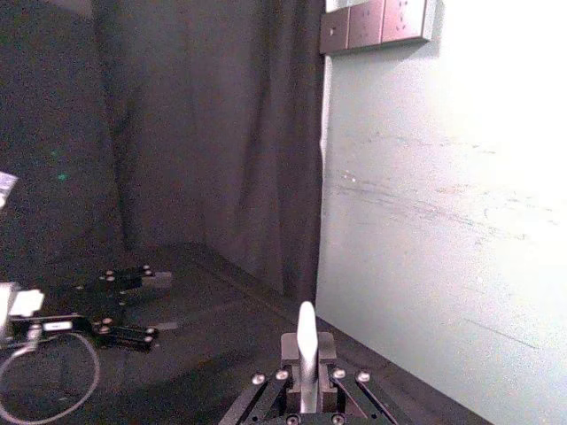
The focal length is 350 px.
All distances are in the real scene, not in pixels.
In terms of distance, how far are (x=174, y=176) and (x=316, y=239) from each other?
1.345 feet

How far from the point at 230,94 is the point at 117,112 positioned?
23.3 cm

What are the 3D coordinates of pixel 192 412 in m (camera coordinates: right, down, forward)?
(-0.108, 0.239, 0.415)

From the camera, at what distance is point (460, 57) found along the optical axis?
0.606m

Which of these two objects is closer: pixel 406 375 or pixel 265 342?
pixel 406 375

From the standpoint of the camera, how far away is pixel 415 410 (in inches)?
16.23

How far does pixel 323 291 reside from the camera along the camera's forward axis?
100.7 centimetres

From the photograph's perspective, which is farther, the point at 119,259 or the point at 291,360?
the point at 119,259

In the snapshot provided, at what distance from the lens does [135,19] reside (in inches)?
25.21

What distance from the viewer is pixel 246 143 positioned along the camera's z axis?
802mm

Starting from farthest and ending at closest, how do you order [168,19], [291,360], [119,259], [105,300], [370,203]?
[370,203] > [119,259] > [168,19] > [105,300] > [291,360]

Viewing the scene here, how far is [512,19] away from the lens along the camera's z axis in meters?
0.540

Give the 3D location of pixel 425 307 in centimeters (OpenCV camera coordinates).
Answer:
(31.3, 20.8, 76.3)

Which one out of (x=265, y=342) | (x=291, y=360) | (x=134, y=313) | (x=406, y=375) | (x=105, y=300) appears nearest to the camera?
(x=291, y=360)

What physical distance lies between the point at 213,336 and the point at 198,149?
0.415 meters

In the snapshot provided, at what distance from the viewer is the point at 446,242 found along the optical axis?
695 mm

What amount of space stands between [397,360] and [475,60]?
2.229ft

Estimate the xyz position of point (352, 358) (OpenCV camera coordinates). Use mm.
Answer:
(97, 204, 488)

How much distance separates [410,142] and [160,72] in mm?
521

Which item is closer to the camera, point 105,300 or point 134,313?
point 105,300

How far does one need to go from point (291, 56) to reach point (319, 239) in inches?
18.49

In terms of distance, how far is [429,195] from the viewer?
70.4 cm

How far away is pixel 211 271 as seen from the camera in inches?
27.18
